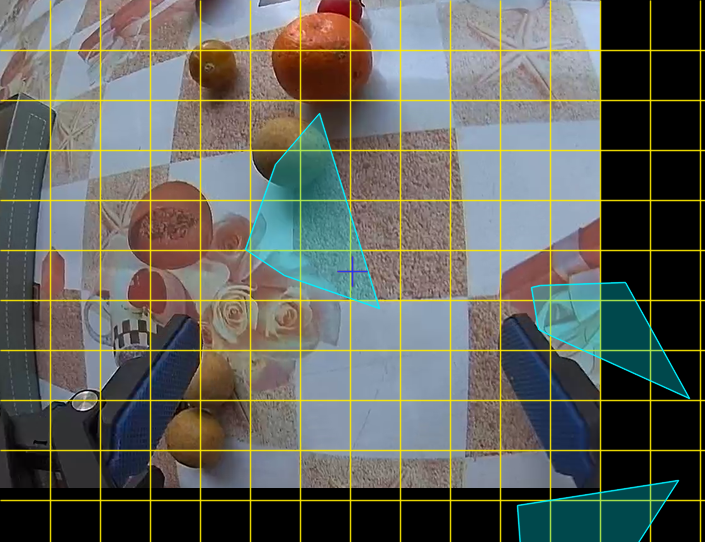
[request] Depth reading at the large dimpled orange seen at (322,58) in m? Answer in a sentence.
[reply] The large dimpled orange seen at (322,58) sits about 0.122 metres away.
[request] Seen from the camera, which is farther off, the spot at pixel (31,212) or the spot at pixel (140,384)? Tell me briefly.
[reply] Looks like the spot at pixel (31,212).
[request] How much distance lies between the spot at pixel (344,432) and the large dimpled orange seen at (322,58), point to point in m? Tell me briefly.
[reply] About 0.138 metres.
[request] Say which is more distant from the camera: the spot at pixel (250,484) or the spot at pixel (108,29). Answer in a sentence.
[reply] The spot at pixel (108,29) is the farther one.
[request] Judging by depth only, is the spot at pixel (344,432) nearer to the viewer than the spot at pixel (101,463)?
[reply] No
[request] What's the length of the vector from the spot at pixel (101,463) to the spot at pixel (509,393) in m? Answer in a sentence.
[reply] The distance is about 0.127 metres.
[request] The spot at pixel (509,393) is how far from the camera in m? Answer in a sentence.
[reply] The spot at pixel (509,393) sits about 0.117 metres away.
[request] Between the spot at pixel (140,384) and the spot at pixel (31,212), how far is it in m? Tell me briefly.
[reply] Straight line: 0.203 metres.
